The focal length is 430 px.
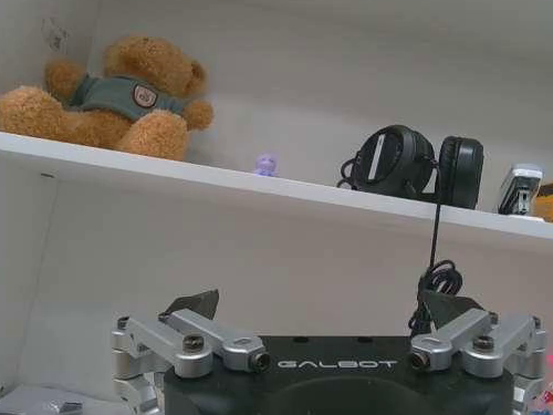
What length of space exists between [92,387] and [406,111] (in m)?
0.66

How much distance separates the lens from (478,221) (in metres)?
0.46

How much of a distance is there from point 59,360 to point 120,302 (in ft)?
0.39

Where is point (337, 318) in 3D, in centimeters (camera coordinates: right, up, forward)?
(9.8, -17.5, 68.3)

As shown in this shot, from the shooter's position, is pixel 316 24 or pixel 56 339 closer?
pixel 56 339

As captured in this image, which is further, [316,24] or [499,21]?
[316,24]

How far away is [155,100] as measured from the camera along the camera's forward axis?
0.60 metres

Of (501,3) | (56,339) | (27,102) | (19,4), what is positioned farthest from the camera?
(56,339)

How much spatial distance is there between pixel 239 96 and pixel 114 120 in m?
0.22

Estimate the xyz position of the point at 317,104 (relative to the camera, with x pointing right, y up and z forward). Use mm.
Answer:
(70, 172, 715)

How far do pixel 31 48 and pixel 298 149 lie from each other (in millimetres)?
391

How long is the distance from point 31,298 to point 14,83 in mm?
316

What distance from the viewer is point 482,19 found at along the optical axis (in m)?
0.65

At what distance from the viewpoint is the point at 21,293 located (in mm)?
632

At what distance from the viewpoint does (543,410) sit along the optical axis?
58.8 centimetres

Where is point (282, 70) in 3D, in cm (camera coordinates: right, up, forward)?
(1.1, 22.9, 71.7)

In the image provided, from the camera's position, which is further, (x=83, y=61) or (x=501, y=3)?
(x=83, y=61)

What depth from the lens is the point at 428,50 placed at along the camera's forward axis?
73.1 centimetres

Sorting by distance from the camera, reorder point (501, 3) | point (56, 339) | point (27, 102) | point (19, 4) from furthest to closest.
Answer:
point (56, 339) > point (501, 3) > point (19, 4) > point (27, 102)

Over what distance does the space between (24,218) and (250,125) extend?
1.150ft

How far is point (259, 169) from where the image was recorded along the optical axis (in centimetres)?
54.6

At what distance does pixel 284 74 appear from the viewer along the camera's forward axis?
717 millimetres

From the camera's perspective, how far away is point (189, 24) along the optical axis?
0.72 m
